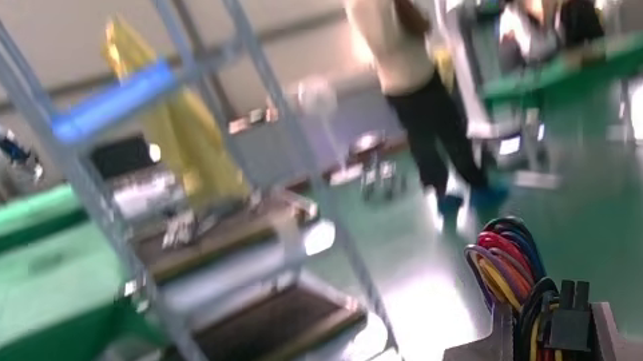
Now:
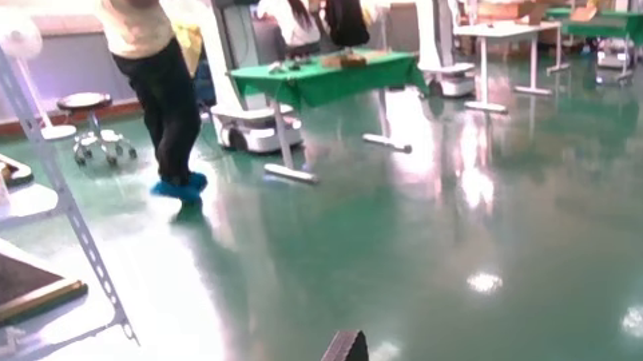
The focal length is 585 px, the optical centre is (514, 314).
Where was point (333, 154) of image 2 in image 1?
[577, 157]
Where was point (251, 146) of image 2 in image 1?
[501, 162]
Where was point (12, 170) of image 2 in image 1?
[304, 214]
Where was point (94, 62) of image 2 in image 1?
[375, 107]
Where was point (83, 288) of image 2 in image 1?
[363, 313]
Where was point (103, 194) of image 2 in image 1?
[383, 223]
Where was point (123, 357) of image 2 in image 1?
out of view
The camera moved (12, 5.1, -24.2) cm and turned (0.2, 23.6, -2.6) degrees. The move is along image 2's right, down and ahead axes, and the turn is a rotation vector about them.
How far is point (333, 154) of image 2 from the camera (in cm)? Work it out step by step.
In image 1: (577, 157)
Lens distortion: small
Corrected for the turn = (577, 157) rotated by (-0.2, -23.6, 2.6) degrees = (338, 151)
Disparity in x = 338 - 333 = 5 px, too small to triangulate
Depth by eye ~ 434.9 cm
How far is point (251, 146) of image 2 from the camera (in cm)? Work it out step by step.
In image 1: (501, 162)
Lens distortion: small
Corrected for the turn = (501, 162) rotated by (-0.2, -23.6, 2.6) degrees = (251, 143)
Disparity in y = 143 - 146 = -3 px, too small to triangulate
Depth by eye ~ 452.4 cm
